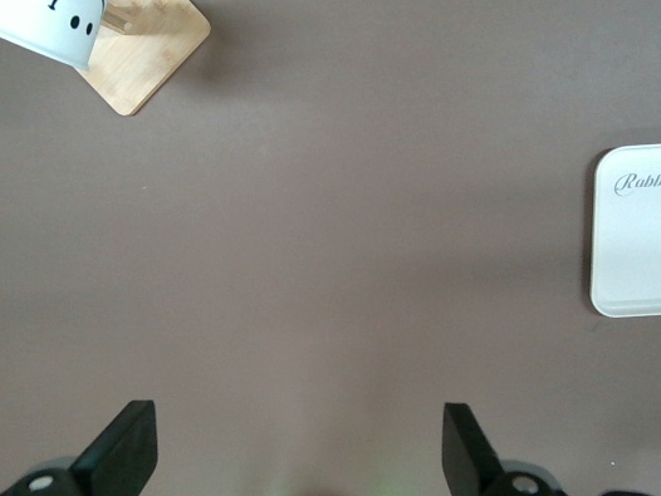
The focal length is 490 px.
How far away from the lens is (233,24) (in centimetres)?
58.7

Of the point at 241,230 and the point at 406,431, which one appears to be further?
the point at 406,431

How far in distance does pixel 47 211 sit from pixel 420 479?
2.106 feet

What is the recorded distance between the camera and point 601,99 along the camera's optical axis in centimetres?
58.6

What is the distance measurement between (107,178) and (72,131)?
7.4cm

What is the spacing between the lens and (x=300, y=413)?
693 millimetres

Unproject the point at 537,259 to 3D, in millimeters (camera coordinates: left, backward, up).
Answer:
(-269, -632, -15)

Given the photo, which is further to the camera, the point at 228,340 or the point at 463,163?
the point at 228,340

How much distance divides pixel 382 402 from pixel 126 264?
0.401m

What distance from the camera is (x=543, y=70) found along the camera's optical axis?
582mm

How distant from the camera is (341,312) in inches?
25.92

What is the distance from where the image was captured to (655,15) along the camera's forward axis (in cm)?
56.4

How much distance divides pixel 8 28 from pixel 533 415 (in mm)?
721

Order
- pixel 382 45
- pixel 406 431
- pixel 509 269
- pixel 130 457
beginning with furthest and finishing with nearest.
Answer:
pixel 406 431
pixel 509 269
pixel 382 45
pixel 130 457

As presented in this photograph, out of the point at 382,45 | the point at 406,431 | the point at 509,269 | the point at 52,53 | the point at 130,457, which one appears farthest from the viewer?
the point at 406,431

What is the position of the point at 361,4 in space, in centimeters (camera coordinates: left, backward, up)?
(-3.7, -57.6, 29.1)

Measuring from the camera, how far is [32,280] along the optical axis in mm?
669

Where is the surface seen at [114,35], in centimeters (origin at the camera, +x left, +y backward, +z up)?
(26.2, -58.7, 25.8)

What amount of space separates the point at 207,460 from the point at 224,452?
29 millimetres

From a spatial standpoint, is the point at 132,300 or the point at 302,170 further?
the point at 132,300

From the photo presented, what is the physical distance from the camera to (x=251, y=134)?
614mm

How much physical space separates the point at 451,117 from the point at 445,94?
28 millimetres

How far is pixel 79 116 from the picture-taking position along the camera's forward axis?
0.619 m
